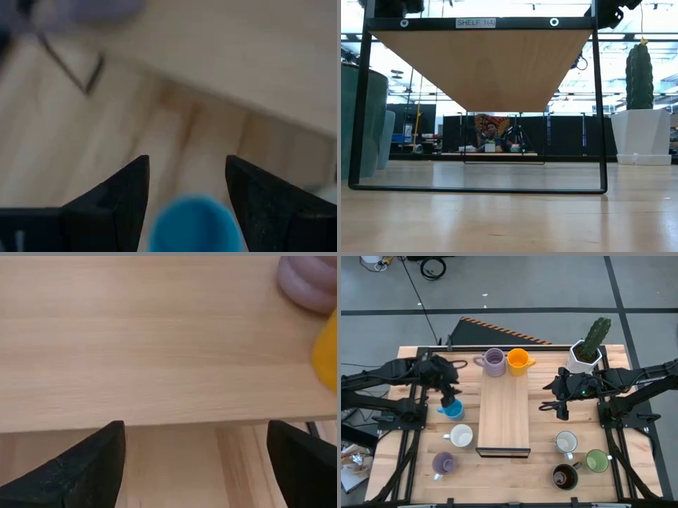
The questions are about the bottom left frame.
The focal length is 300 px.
For the tool tip to get to the lilac mug at (333, 262), move it 121 mm right, 60 mm up and 166 mm forward.
